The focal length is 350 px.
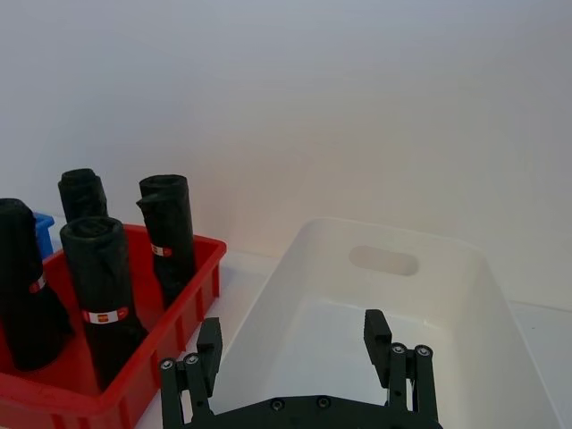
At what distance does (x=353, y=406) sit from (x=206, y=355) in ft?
0.221

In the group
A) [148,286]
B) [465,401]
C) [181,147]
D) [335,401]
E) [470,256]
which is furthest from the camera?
[181,147]

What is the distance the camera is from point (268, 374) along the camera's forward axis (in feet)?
1.080

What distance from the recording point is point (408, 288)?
409mm

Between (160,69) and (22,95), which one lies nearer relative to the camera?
(160,69)

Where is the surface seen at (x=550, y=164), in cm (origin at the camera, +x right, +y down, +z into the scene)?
(30.2, -5.7, 39.6)

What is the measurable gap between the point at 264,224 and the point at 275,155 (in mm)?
109

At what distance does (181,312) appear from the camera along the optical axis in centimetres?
33.3

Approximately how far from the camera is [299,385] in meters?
0.335

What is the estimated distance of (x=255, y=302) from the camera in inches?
10.55

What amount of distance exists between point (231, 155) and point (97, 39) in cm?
23.4

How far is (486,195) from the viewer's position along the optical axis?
42.7cm

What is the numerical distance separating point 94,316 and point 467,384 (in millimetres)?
328

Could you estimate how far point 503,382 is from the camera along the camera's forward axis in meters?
0.261

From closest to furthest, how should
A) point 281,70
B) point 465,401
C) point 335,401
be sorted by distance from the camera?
point 335,401 → point 465,401 → point 281,70

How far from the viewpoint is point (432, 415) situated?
0.390 feet

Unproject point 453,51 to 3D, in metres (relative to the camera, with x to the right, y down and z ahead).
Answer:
(0.181, -0.175, 0.374)

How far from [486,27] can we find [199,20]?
0.321 metres

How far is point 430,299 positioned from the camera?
402 mm

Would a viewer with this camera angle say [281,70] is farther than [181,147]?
No

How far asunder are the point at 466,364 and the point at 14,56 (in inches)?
27.49

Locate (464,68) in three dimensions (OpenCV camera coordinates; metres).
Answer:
(0.195, -0.159, 0.378)
